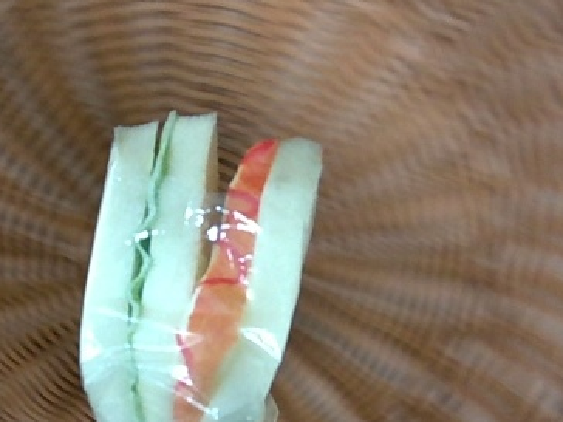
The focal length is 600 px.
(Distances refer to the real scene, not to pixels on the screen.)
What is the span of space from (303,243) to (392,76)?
3.77 inches

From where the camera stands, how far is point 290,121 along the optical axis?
0.212 meters

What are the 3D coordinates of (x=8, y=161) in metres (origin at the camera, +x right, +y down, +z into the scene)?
(-0.099, -0.018, 0.210)

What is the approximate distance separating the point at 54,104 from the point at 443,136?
0.445 feet

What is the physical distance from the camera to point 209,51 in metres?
0.203

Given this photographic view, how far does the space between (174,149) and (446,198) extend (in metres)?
0.120

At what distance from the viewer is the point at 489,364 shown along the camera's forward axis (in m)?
0.226

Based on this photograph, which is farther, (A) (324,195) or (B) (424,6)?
(A) (324,195)

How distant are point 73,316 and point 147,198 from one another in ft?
0.392

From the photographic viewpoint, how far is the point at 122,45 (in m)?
0.201

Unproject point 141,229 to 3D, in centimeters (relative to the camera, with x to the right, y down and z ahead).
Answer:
(-3.0, 0.4, 12.8)

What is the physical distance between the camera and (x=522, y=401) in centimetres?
21.6

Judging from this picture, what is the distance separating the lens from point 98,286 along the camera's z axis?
12.6 cm

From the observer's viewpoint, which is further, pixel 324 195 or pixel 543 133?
pixel 324 195

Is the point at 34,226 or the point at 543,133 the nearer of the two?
the point at 543,133

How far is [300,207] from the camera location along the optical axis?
13.4cm

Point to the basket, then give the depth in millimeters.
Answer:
[469,159], 215 millimeters

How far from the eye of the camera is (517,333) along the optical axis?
21.9cm
